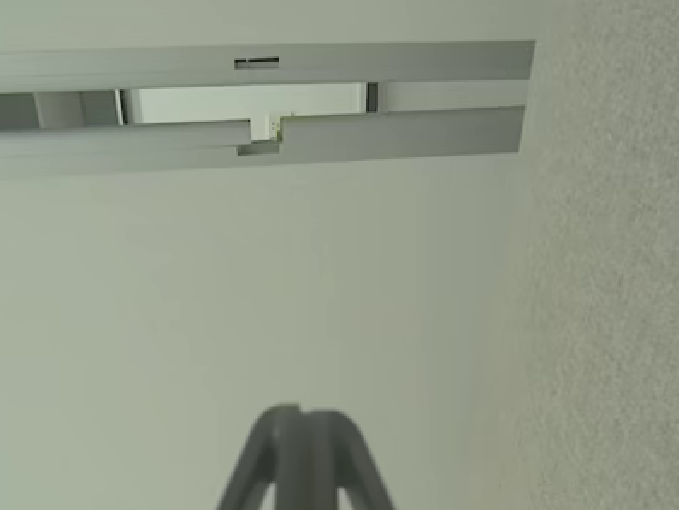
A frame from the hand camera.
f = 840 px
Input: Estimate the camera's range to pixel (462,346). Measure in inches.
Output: about 32.2 in
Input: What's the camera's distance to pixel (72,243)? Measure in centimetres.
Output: about 72.0 cm
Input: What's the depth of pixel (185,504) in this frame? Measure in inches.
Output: about 34.2 in
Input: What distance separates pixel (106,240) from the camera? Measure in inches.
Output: about 28.4 in
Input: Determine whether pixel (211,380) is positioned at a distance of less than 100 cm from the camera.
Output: yes
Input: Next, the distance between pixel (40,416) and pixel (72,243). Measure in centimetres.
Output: about 19.5 cm
